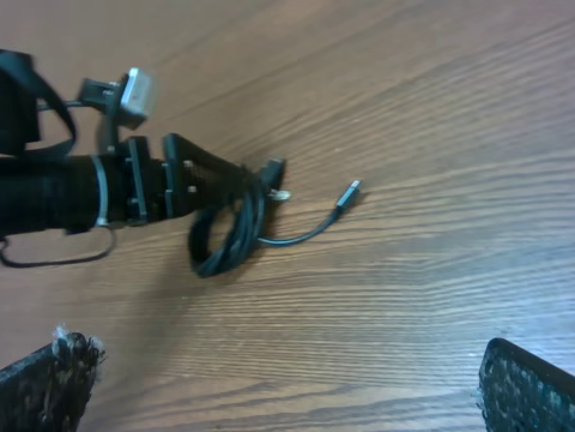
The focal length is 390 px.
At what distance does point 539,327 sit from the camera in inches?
9.27

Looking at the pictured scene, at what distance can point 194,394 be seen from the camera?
360 millimetres

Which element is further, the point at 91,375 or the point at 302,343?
the point at 302,343

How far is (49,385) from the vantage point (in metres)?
0.079

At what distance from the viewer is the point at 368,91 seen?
0.398 m

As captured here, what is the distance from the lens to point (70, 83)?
798 mm

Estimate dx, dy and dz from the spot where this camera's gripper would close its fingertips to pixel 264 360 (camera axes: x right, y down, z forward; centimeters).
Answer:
(-2.1, 8.9, 23.9)

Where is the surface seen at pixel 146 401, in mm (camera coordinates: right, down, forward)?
(-140, 185, 389)

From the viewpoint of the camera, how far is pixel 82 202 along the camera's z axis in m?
0.289

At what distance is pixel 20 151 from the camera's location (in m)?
0.262

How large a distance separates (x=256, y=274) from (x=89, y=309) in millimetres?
275

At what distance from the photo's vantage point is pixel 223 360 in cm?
35.7

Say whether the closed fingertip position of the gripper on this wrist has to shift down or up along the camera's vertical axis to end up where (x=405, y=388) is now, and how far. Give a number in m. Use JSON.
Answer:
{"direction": "down", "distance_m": 0.083}

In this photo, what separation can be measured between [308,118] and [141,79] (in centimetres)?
18.0

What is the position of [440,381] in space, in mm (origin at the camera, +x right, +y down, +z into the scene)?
(101, 109, 254)

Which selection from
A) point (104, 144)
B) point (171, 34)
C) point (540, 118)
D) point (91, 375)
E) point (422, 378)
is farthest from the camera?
point (171, 34)

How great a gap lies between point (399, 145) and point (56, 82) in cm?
75.9

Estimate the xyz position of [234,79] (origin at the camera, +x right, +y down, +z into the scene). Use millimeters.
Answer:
(-75, -194, 552)

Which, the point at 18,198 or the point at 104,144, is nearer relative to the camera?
the point at 18,198

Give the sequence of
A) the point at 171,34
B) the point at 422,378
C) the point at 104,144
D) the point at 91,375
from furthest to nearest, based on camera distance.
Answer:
1. the point at 171,34
2. the point at 104,144
3. the point at 422,378
4. the point at 91,375

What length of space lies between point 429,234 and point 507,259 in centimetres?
5.7

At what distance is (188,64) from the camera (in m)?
0.657

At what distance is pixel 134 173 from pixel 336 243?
0.576ft

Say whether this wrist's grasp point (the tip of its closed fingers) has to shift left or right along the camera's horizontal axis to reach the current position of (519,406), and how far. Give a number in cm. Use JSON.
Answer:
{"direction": "right", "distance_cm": 4.7}

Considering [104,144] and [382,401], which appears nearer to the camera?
[382,401]

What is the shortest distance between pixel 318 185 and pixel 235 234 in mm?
94

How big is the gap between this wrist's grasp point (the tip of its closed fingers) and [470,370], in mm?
202
